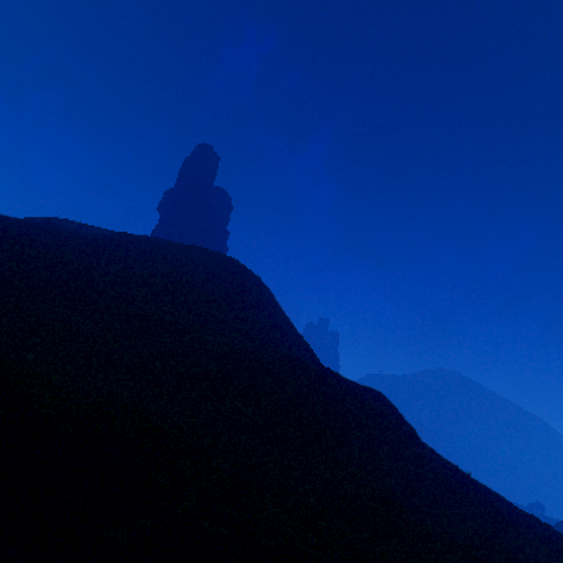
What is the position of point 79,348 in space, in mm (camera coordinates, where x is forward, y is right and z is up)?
(24851, -9581, -3242)

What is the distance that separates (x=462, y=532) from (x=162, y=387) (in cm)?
1759

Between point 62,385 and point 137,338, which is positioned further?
point 137,338

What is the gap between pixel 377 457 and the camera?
27061 millimetres

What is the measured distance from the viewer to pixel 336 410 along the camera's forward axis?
2757 centimetres

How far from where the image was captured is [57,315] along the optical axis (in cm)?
2669

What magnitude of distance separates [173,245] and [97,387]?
32.8 metres

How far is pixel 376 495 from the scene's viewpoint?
2044cm

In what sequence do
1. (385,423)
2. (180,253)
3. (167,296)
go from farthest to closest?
1. (180,253)
2. (167,296)
3. (385,423)

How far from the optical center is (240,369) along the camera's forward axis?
28221 mm

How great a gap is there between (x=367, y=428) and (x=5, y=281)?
21.0m

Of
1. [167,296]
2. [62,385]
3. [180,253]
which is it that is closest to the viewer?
[62,385]

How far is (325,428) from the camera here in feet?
82.5

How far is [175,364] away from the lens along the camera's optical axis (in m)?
26.0

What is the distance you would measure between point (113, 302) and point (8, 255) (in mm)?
7504

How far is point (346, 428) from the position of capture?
86.8 ft

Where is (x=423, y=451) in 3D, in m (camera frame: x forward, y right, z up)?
(33.68, 9.41, -11.31)

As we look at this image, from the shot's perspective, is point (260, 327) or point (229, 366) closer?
point (229, 366)

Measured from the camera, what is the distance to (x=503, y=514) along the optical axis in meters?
33.0

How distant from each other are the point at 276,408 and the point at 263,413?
0.93m

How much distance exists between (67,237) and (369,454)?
29.2m

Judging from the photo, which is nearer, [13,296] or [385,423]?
[13,296]

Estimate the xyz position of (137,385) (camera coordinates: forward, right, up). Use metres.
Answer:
(22.05, -6.08, -4.49)
